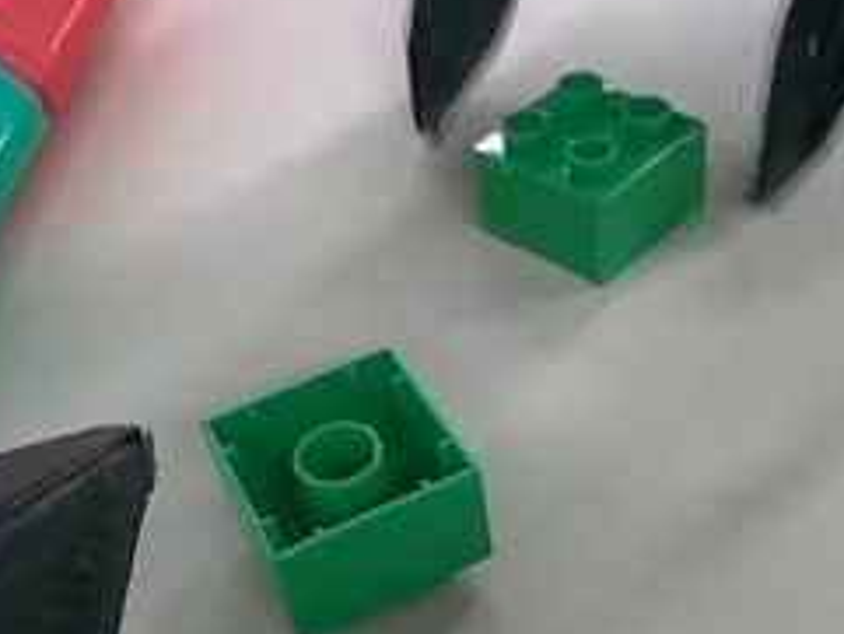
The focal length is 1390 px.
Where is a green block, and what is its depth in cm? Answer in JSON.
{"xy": [358, 495], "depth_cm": 19.6}
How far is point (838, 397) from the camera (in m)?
0.234
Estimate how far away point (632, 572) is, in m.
0.213
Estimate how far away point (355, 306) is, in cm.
26.3
